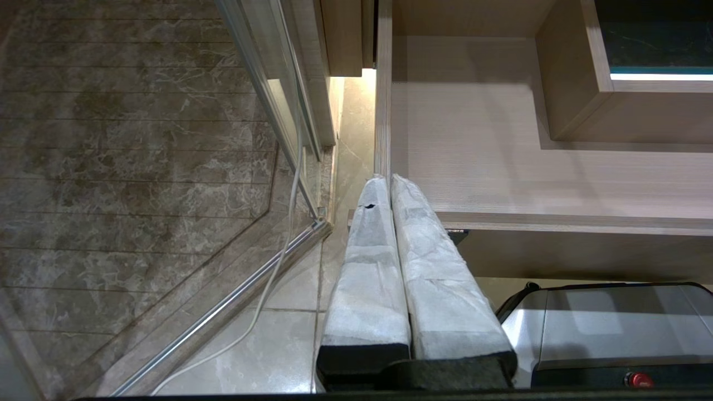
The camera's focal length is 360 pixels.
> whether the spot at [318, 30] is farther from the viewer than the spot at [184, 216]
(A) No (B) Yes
A
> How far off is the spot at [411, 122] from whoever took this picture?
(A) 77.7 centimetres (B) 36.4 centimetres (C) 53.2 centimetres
C
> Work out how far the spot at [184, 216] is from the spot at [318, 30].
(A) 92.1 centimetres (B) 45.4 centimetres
B
